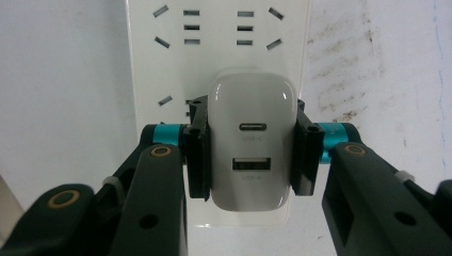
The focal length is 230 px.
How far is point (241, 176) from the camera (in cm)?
8.9
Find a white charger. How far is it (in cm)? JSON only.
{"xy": [252, 104], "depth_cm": 8.2}
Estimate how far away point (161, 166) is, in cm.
6.4
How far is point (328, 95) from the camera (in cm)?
14.8
